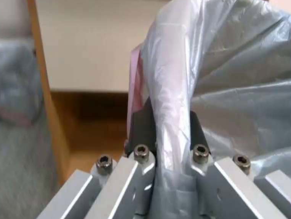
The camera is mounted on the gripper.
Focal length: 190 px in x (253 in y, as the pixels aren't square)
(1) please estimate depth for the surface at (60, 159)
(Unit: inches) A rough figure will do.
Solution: 17 inches
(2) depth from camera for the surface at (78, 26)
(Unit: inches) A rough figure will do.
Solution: 11 inches
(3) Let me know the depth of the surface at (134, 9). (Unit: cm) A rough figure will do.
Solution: 29 centimeters
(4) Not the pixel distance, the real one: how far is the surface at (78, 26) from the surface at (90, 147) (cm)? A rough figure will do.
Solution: 32 centimeters
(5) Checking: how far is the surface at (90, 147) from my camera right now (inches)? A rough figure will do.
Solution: 21 inches
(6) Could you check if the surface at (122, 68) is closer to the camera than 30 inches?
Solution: Yes
